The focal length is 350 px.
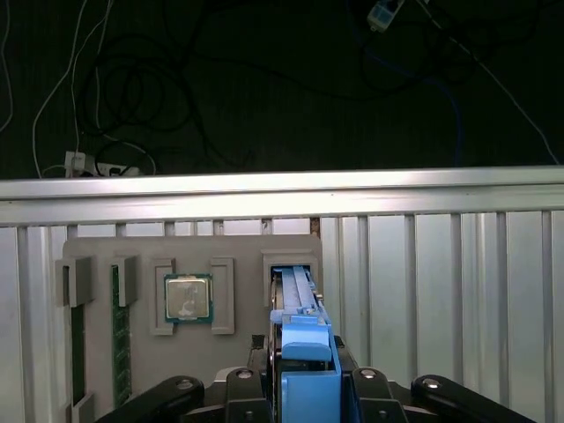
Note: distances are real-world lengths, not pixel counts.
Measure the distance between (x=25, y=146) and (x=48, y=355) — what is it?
1081 mm

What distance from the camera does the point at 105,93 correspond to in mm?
1103

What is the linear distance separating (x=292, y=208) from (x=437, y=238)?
4.99 inches

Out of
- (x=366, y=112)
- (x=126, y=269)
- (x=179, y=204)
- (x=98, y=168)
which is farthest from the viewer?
(x=366, y=112)

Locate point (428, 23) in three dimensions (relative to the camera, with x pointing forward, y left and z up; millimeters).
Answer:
(1131, -481, 632)

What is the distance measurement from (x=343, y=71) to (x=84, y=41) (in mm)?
837

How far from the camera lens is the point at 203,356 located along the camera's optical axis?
0.919 feet

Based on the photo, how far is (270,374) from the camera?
0.423 feet

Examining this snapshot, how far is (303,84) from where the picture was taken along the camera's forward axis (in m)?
1.119

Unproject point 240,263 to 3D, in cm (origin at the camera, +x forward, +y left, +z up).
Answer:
(28.0, 3.4, -3.8)

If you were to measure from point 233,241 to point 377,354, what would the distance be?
15.6 cm

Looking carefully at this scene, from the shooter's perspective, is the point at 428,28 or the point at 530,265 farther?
the point at 428,28

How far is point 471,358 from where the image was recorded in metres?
0.298

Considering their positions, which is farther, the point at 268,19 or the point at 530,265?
the point at 268,19

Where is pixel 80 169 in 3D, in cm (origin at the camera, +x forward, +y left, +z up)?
(105.0, 61.2, 14.1)

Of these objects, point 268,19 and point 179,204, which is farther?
point 268,19

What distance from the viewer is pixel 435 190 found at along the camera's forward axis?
0.969 feet

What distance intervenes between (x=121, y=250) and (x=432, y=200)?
0.852 feet

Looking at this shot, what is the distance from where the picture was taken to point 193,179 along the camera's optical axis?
0.938ft

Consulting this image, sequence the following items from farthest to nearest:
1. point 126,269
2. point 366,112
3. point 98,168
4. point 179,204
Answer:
1. point 366,112
2. point 98,168
3. point 179,204
4. point 126,269

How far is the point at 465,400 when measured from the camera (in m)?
0.101

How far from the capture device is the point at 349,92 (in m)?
1.127

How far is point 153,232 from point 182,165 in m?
0.866
